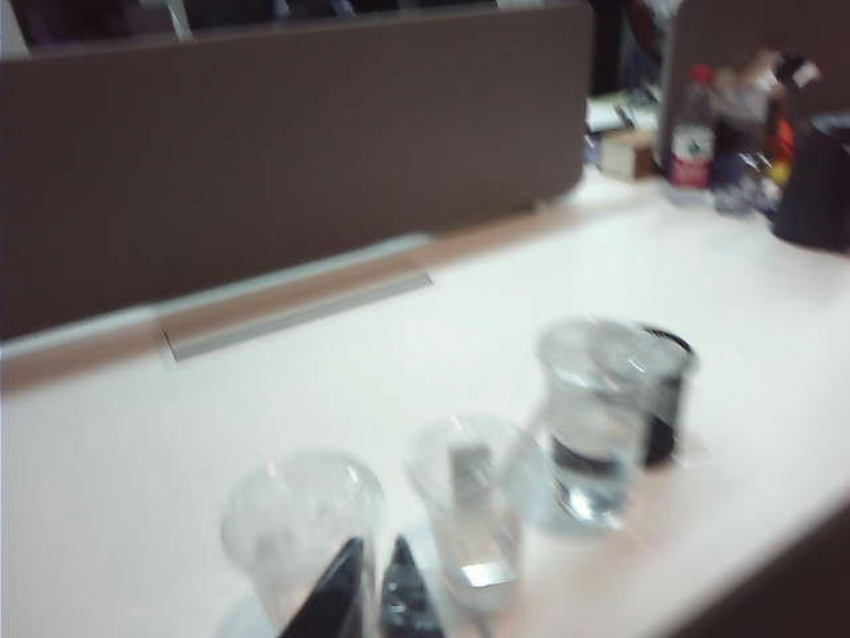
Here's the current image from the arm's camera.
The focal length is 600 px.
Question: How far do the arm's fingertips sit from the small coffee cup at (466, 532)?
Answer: 31.7 cm

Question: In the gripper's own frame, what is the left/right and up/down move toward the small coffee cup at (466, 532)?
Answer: right: 2.7 cm, down: 23.3 cm

